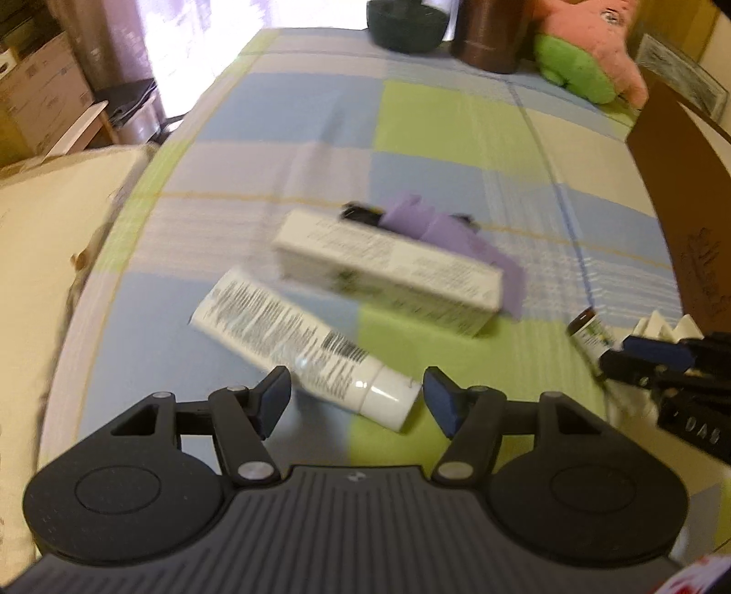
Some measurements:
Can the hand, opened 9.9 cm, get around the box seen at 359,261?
yes
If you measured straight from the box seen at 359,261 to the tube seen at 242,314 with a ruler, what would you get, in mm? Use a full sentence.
Taking depth into account, the box seen at 359,261 and the tube seen at 242,314 are 74 mm apart.
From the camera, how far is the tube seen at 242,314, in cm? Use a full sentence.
The tube seen at 242,314 is at a depth of 18.8 cm.
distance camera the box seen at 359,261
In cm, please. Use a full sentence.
The distance between the lens and the box seen at 359,261 is 17.8 cm.
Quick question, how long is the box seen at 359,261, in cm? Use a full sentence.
The physical length of the box seen at 359,261 comes to roughly 12.7 cm.
